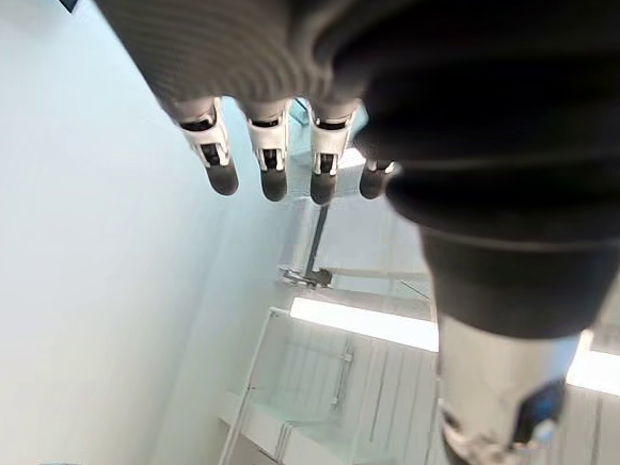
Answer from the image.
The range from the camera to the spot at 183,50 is 7.4 centimeters.
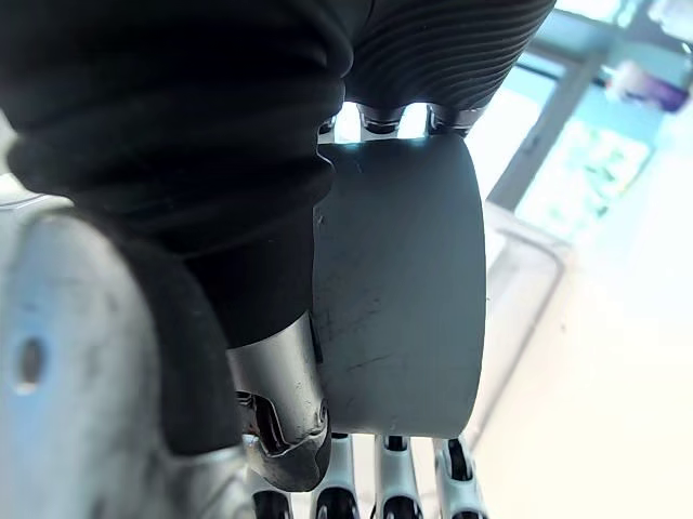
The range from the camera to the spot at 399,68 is 8.0 centimeters.
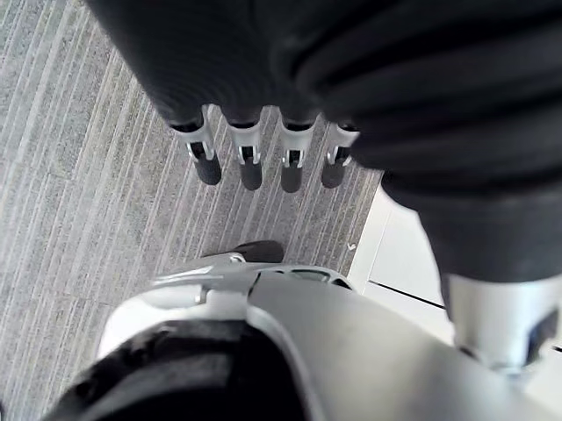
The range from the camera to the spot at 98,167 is 46.7 centimeters.
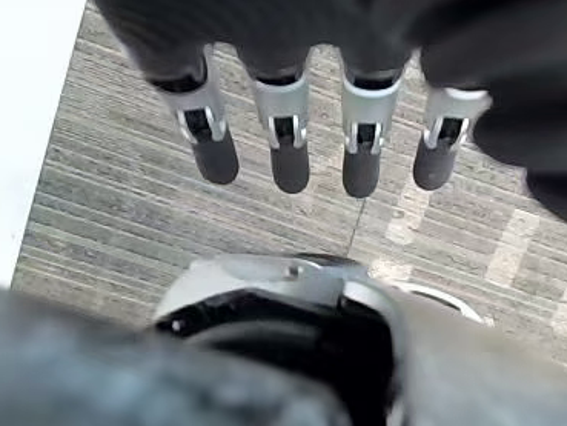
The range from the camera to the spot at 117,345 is 7.2 centimeters.
